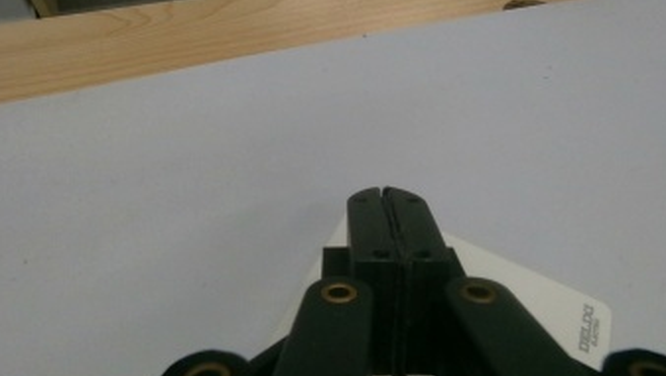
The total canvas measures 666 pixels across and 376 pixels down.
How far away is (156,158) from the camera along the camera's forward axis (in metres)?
0.17

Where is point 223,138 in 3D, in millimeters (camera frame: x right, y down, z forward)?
(-46, -21, 184)

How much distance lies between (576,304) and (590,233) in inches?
2.28

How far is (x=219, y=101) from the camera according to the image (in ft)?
0.65

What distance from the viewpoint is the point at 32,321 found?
0.436 ft

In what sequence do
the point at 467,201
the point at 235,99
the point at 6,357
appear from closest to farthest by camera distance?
the point at 6,357 < the point at 467,201 < the point at 235,99

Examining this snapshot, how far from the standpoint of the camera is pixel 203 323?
13.6 cm

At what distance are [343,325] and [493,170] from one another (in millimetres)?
141

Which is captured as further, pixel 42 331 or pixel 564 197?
pixel 564 197

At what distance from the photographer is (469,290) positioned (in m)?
0.07

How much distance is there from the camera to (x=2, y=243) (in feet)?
0.49

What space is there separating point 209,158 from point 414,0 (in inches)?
7.99

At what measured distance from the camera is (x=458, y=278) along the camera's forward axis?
77 millimetres

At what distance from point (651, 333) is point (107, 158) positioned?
8.37 inches

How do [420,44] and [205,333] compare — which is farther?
[420,44]

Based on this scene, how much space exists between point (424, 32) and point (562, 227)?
0.13 metres

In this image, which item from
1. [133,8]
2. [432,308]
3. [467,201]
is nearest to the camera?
[432,308]

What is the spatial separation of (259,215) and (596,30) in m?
0.23

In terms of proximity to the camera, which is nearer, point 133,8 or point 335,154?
point 335,154

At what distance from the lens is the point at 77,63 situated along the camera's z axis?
23.7 cm

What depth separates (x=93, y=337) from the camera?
131mm

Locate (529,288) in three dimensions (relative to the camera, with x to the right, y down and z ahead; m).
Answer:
(0.058, 0.030, 0.124)

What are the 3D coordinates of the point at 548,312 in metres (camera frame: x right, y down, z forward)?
(0.062, 0.036, 0.120)
